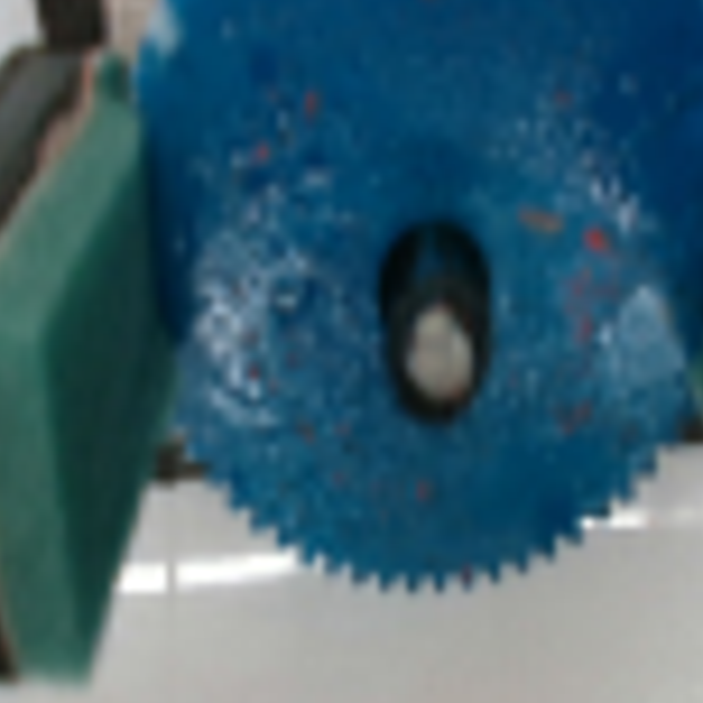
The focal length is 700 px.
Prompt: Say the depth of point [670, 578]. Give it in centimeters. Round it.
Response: around 31 cm

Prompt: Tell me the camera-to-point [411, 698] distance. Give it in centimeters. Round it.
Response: around 33 cm

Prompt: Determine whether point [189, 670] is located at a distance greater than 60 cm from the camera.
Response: no

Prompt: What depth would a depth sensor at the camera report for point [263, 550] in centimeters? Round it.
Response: around 31 cm

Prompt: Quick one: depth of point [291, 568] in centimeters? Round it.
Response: around 32 cm

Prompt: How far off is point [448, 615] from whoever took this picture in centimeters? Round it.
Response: around 32 cm

